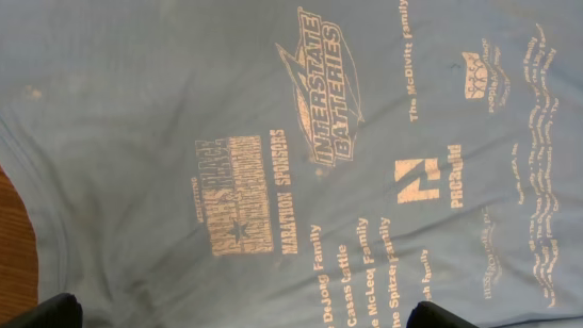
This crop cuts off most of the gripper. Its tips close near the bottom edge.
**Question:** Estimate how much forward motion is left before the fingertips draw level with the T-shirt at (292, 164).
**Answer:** The T-shirt at (292, 164) is 17.4 cm ahead.

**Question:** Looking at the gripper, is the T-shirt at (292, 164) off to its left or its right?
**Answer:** Right.

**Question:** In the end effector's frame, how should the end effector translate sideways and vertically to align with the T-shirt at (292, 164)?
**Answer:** It's 3.4 cm right and 2.4 cm down.

